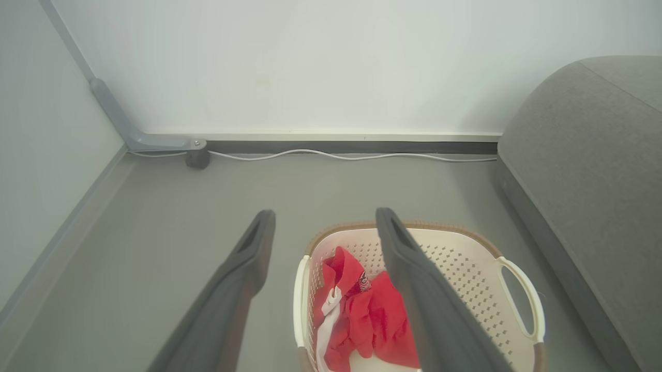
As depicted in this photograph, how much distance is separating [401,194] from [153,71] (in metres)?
0.634

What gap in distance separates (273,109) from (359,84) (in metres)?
0.223

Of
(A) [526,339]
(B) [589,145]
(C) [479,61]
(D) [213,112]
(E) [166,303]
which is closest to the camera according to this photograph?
(A) [526,339]

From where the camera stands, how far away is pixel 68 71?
0.470 meters

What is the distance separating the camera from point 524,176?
1.613 ft

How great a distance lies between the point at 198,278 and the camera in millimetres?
474

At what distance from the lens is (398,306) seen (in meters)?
0.377

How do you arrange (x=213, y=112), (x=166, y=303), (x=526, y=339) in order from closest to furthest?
(x=526, y=339) < (x=166, y=303) < (x=213, y=112)

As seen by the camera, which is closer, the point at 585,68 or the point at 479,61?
the point at 585,68

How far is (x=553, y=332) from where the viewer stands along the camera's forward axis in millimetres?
405

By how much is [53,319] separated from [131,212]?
0.235 m

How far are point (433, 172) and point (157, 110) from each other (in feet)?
2.377

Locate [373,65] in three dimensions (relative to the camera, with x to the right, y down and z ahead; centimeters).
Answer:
(9.6, -25.2, 56.0)

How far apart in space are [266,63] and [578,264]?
0.675m

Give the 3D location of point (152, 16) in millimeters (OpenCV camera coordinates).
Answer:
(-340, -311, 469)

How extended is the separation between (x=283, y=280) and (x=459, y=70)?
591mm

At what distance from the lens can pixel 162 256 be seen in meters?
0.503

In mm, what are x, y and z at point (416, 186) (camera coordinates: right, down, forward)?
(218, 19, 637)

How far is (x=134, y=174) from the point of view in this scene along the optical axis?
0.654 metres

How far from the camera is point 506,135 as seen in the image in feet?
1.784

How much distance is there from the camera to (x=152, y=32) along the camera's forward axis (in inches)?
19.26

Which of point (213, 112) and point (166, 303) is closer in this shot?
point (166, 303)

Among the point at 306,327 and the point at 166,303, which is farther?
the point at 166,303
